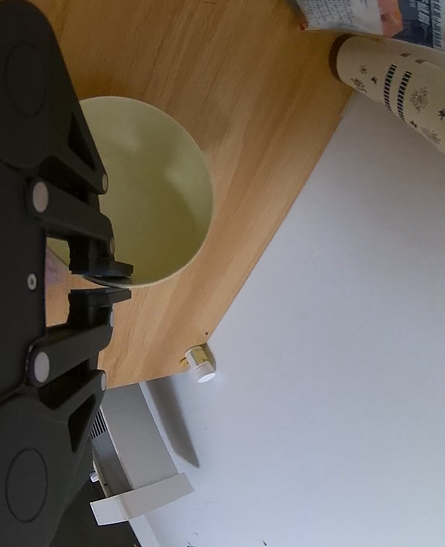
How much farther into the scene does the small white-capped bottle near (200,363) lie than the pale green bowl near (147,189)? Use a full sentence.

From the viewpoint, the small white-capped bottle near (200,363) is farther than the pale green bowl near (147,189) by approximately 0.40 m.

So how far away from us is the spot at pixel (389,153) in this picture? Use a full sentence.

In camera coordinates, the spot at pixel (389,153) has a depth of 0.28 m.

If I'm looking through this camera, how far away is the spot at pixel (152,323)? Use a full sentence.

As far as I can tell, the spot at pixel (152,323) is 0.45 m from the camera.

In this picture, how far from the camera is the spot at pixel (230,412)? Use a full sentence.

The distance from the camera to the spot at pixel (230,412) is 0.55 m.

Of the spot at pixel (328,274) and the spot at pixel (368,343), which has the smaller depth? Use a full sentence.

Of the spot at pixel (328,274) and the spot at pixel (368,343), the camera is closer to the spot at pixel (368,343).

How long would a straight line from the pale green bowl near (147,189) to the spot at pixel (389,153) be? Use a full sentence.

The Euclidean distance from the pale green bowl near (147,189) to the spot at pixel (389,153) measures 0.28 m.

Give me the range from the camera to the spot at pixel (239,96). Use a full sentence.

The spot at pixel (239,96) is at a depth of 0.24 m.

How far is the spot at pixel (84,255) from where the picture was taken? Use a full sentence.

The spot at pixel (84,255) is at a depth of 0.09 m.

